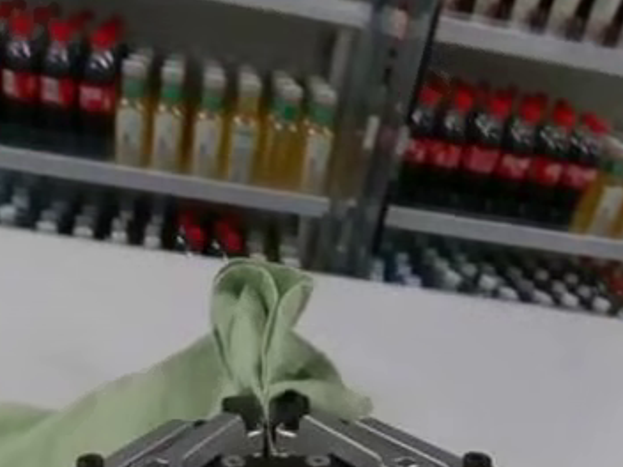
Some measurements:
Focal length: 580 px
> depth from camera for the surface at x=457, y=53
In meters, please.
Looks like 1.432 meters.
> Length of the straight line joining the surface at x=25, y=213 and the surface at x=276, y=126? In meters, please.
I'd say 0.541 meters.
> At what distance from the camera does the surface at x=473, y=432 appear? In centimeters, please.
45.8 centimeters.
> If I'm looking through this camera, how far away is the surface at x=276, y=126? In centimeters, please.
About 112.3 centimeters from the camera.
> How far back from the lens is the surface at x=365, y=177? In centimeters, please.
It's 105.5 centimeters away.
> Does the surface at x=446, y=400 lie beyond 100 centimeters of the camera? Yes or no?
No
